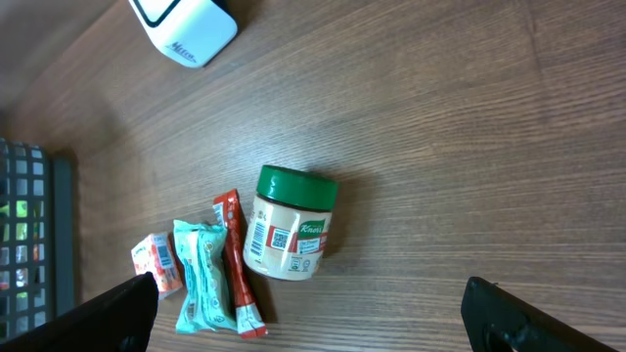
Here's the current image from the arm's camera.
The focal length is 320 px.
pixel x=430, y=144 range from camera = 9.8 inches
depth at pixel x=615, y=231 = 7.4 inches
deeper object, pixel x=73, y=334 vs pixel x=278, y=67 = pixel x=278, y=67
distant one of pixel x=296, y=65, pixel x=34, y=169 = pixel x=34, y=169
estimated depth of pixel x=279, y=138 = 12.9 inches
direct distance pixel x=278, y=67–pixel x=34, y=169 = 19.1 inches
